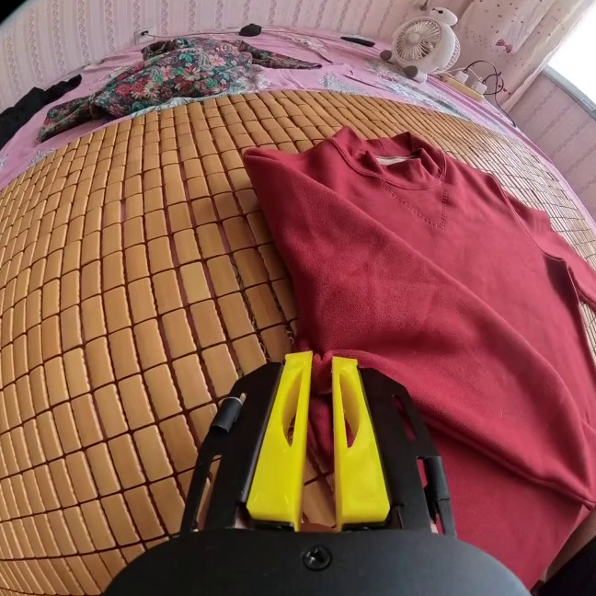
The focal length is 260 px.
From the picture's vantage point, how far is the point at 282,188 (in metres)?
0.23

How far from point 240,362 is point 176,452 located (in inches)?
3.35

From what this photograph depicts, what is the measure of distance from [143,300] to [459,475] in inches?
12.41

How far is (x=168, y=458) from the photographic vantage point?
0.15 metres

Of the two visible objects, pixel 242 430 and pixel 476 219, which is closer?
pixel 242 430

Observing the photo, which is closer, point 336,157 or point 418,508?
point 418,508

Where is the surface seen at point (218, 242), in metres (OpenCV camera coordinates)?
(-0.076, -0.055, 0.246)

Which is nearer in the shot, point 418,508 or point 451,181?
point 418,508

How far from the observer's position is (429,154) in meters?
0.36

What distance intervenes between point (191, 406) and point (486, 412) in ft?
0.84

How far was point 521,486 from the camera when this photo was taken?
150mm

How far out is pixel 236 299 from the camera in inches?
8.70

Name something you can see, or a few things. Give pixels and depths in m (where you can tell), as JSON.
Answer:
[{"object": "floral garment", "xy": [167, 74]}, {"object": "bamboo mat", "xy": [112, 291], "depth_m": 0.207}, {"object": "red shirt", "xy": [434, 272], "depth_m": 0.228}, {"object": "small fan", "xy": [429, 42]}]

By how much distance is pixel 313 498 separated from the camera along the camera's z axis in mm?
148

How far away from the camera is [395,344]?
197 millimetres

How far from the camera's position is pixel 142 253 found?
0.753ft

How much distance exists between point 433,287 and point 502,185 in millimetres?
433

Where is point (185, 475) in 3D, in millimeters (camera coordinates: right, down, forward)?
(-86, 122, 148)
